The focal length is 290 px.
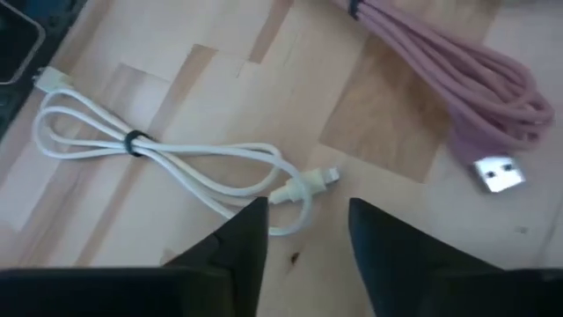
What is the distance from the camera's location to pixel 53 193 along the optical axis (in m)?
0.158

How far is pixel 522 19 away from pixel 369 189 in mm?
95

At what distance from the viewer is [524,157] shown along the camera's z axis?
10.4 cm

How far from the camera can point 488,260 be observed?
99mm

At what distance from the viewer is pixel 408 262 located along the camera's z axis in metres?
0.064

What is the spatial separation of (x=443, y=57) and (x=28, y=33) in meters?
0.230

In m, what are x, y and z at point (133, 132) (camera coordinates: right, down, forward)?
(-0.078, -0.014, 0.148)

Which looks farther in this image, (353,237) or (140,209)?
(140,209)

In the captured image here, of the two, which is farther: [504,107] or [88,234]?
[88,234]

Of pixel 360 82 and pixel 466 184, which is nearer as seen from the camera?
pixel 466 184

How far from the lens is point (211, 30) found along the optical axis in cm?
15.8

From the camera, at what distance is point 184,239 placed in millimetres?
129

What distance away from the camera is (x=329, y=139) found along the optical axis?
12.5 centimetres

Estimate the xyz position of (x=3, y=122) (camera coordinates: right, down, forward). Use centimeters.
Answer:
(-17.6, -2.3, 17.8)

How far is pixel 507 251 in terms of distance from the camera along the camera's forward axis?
98 millimetres

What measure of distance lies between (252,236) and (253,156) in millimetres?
60

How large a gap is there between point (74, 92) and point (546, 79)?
0.235 metres
